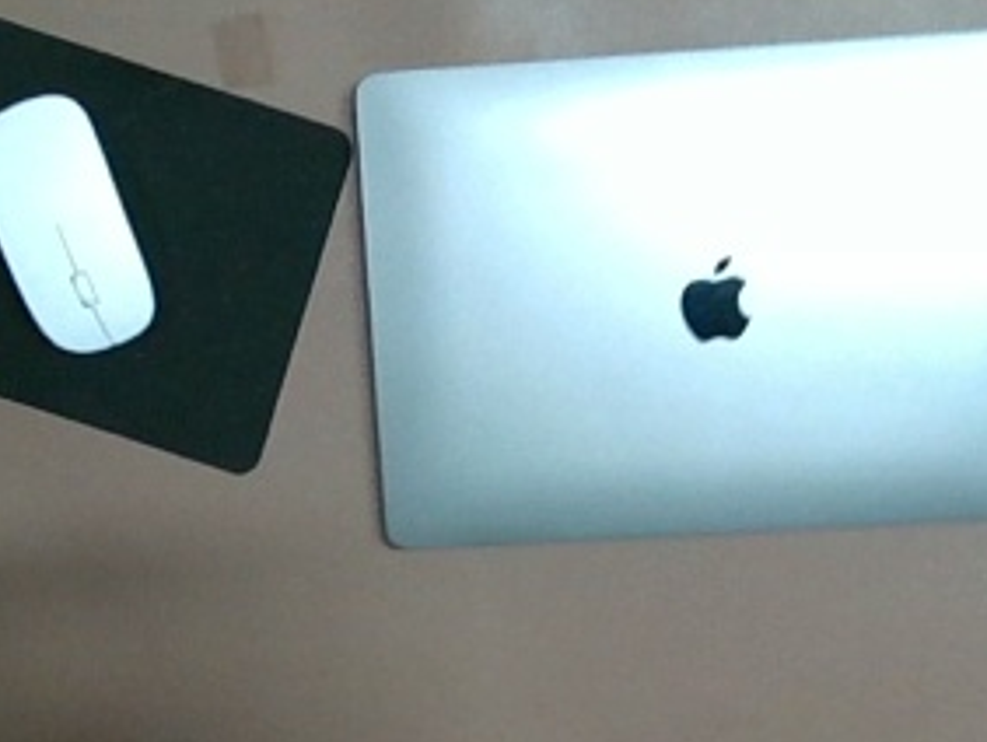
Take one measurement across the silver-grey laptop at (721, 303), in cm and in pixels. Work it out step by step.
Real size ~ 20.8 cm
Opposite edges: (707, 53), (735, 529)
Size in pixels = sqrt((735 - 707)**2 + (529 - 53)**2) = 477 px
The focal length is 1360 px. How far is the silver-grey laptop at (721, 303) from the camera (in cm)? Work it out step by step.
Depth = focal length * real size / size in pixels = 1360 * 20.8 / 477 = 59.3 cm
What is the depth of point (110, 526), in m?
0.64
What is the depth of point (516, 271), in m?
0.60
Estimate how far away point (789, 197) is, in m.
0.59
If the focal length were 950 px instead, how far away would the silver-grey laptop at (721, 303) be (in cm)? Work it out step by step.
Depth = focal length * real size / size in pixels = 950 * 20.8 / 477 = 41.4 cm
